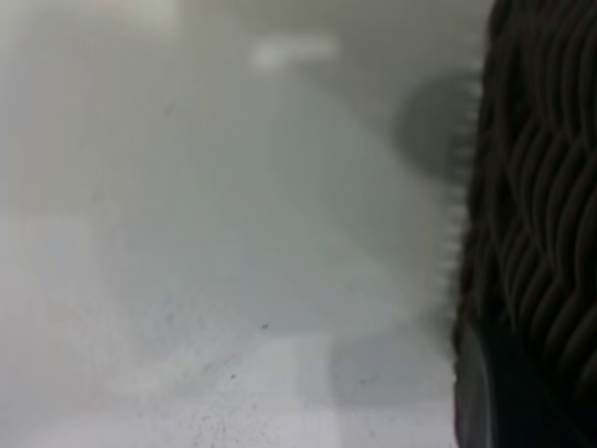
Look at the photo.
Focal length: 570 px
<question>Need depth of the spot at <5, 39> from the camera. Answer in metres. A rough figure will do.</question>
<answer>0.13 m.</answer>
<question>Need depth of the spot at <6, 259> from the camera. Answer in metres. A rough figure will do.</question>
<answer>0.15 m.</answer>
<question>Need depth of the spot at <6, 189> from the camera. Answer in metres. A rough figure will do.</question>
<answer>0.14 m.</answer>
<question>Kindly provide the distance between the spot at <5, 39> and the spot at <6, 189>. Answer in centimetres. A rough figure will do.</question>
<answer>4 cm.</answer>
